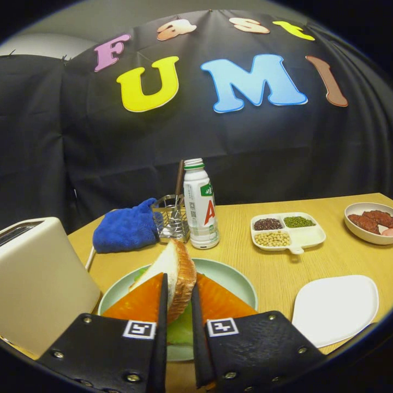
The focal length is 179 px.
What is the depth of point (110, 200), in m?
0.848
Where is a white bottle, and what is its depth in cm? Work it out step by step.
Location: (202, 204)
Endpoints: (184, 206), (214, 201)
Apparent size = sqrt((214 - 184)^2 + (206 - 201)^2) = 30 px
True size ≈ 5.9 cm
Distance = focal length * true size / apparent size = 179 * 5.9 / 30 = 35.2 cm
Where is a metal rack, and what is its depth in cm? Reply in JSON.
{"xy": [169, 219], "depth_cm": 39.9}
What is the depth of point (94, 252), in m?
0.381
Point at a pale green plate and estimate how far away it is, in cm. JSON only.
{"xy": [234, 278], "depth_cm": 22.2}
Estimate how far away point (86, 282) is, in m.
0.200
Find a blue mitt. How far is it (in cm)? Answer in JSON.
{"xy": [125, 228], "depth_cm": 39.9}
